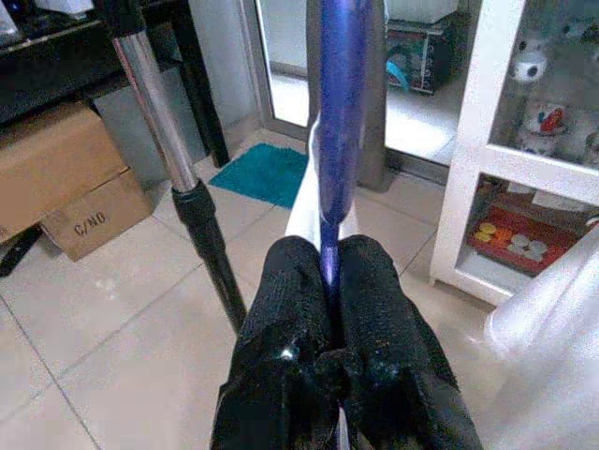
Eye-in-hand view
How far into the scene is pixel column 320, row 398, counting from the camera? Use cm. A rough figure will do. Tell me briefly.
About 6 cm.
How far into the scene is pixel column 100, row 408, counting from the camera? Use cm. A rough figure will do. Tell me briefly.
About 88 cm.
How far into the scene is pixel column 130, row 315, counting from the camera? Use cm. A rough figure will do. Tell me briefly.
About 105 cm.
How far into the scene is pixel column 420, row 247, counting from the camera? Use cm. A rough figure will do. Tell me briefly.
About 114 cm.
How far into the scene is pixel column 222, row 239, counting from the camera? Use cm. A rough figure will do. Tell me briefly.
About 33 cm.
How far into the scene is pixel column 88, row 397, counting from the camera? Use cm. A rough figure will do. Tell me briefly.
About 90 cm.
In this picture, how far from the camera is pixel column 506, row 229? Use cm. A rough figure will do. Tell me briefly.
It's about 96 cm away.
